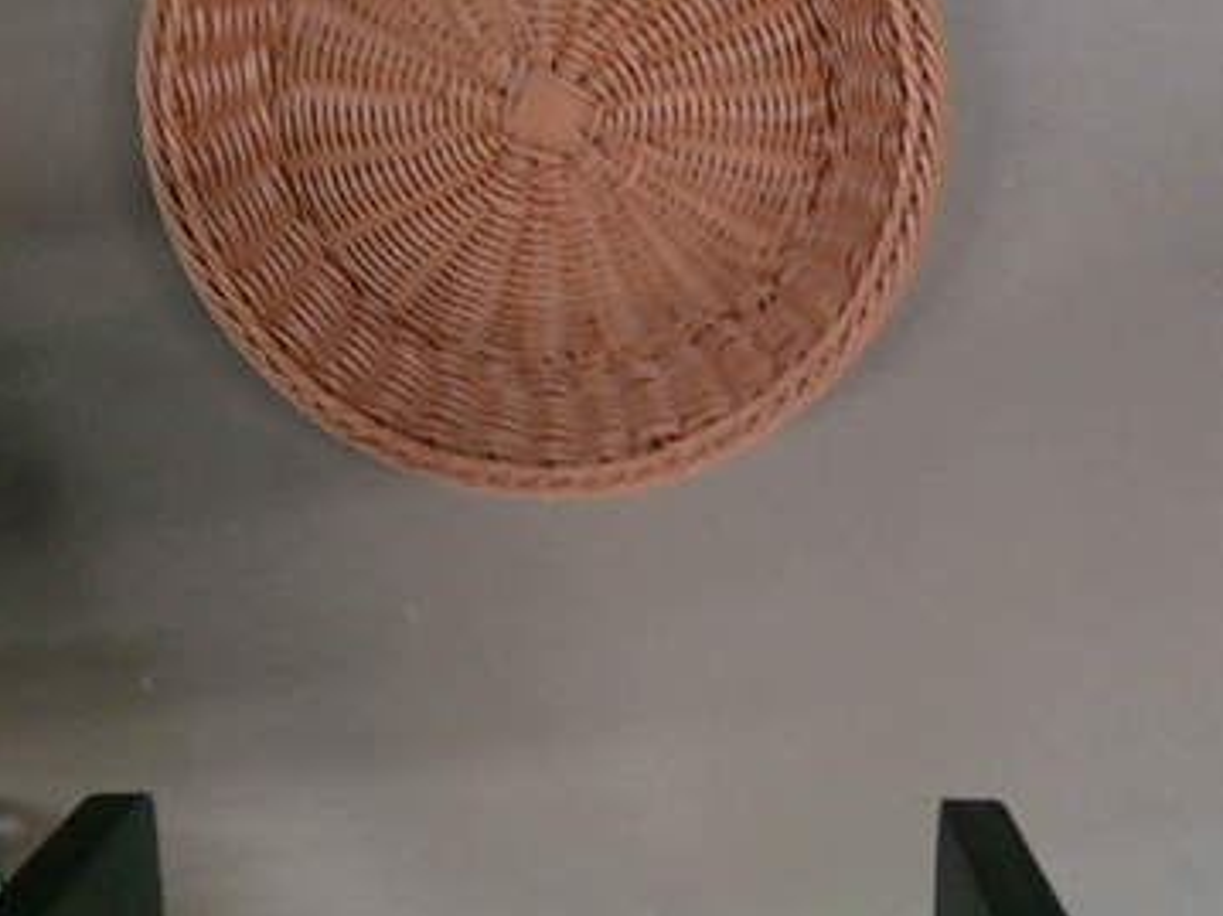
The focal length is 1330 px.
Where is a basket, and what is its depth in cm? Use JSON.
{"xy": [546, 114], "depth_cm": 51.7}
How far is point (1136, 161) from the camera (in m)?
0.542
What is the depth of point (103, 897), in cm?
13.4
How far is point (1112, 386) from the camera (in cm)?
57.8
